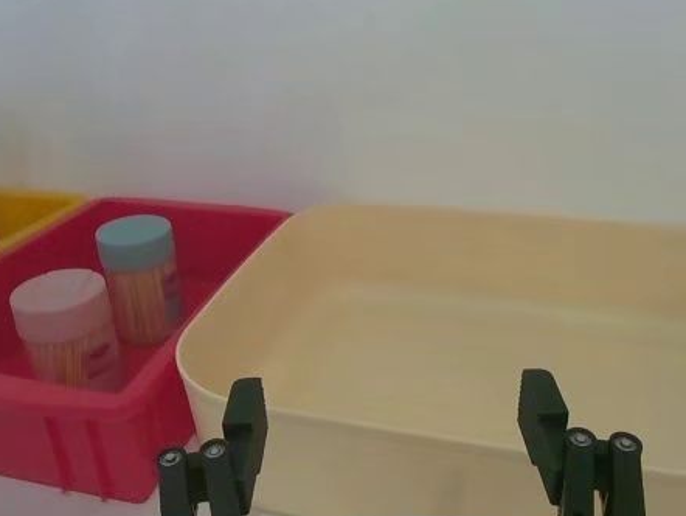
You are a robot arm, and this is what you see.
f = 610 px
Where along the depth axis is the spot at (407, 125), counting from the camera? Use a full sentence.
The distance from the camera to the spot at (407, 125) comes out to 18.3 in.
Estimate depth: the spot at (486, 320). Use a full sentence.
The spot at (486, 320) lies at roughly 17.8 in from the camera.
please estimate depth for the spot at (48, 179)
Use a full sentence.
Looking through the camera, the spot at (48, 179) is about 22.4 in away.
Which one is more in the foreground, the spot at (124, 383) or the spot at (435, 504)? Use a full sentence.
For the spot at (124, 383) versus the spot at (435, 504), closer to the camera is the spot at (435, 504).
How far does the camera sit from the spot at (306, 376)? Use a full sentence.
From the viewpoint of this photo, the spot at (306, 376) is 15.9 in away.
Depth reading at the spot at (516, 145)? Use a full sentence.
The depth of the spot at (516, 145) is 17.5 in.
